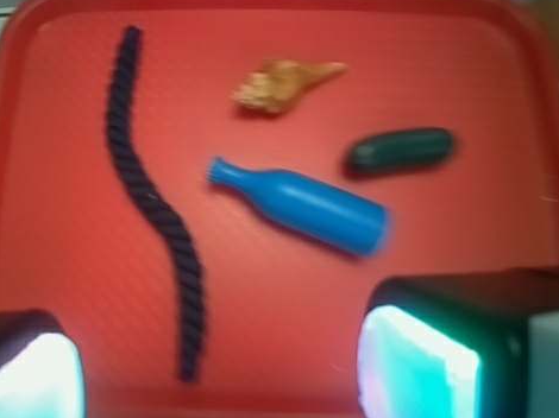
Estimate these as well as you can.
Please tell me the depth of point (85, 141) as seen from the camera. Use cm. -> about 25.1cm
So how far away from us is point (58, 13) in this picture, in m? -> about 0.267m
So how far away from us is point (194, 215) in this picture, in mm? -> about 249mm
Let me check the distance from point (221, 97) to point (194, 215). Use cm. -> about 8.5cm
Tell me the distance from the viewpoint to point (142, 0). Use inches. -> about 10.7in
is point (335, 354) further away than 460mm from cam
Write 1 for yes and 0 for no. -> 0
